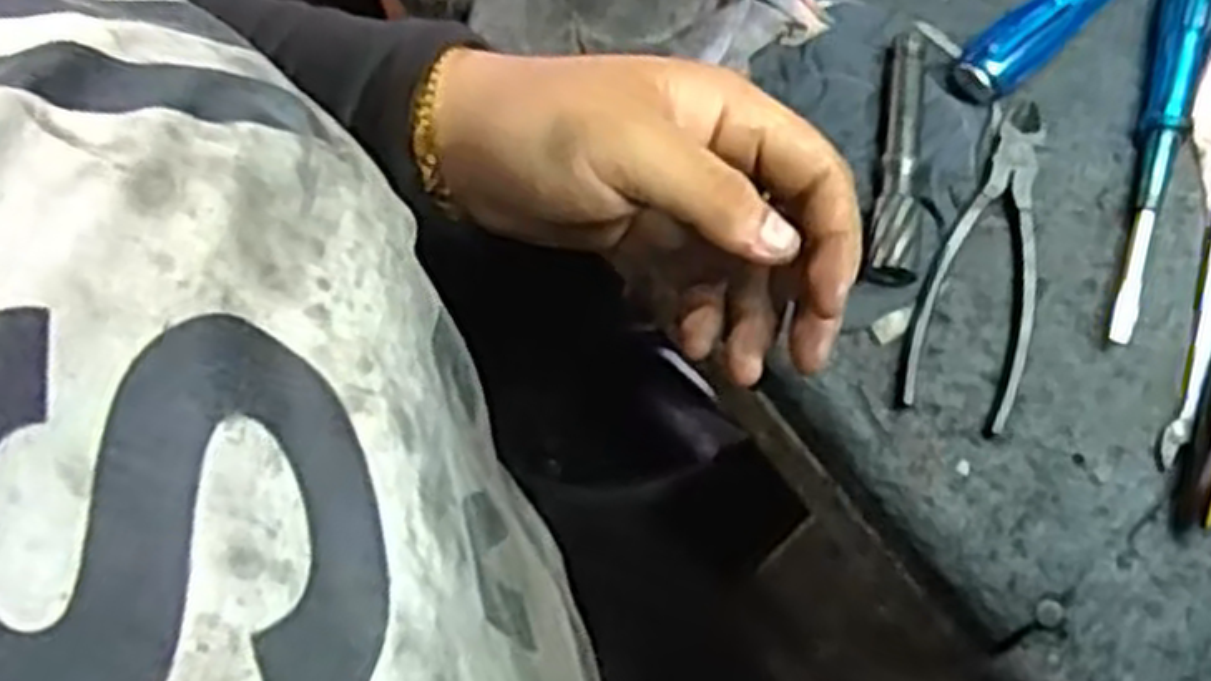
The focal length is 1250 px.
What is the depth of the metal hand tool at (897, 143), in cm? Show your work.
Edges: (915, 29), (888, 288)
Actual span across the line of sight ~ 11.4 cm
Span in pixels = sqrt((915 - 888)**2 + (288 - 29)**2) = 260 px
Distance from the camera = focal length * actual span / span in pixels = 1250 * 11.4 / 260 = 54.8 cm
